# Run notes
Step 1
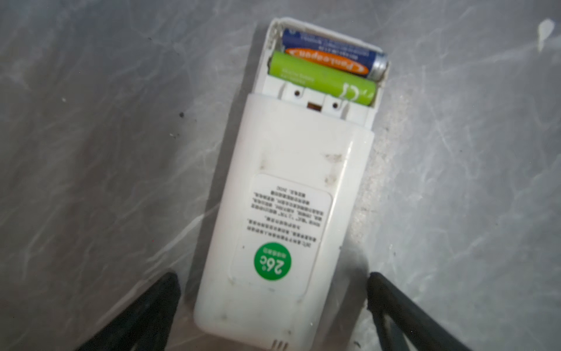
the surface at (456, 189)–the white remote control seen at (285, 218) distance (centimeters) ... 8.7
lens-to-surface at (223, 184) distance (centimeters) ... 9.5
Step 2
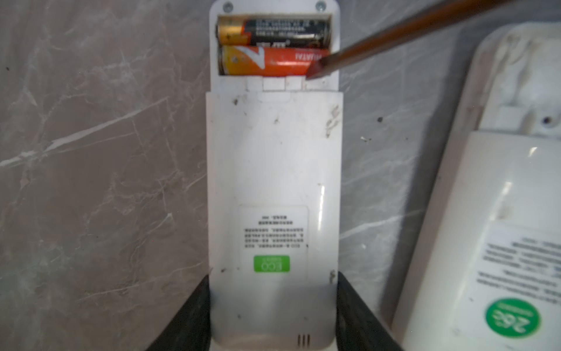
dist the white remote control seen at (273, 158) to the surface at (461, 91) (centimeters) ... 7.8
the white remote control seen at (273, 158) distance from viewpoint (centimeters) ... 7.7
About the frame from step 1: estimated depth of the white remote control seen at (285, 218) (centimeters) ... 7.8
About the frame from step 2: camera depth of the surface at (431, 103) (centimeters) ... 8.0
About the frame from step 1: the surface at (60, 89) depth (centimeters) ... 9.2
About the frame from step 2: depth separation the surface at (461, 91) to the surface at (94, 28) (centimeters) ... 5.2
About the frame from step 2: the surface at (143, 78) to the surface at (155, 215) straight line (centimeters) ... 8.4
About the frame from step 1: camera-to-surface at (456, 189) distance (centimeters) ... 9.5
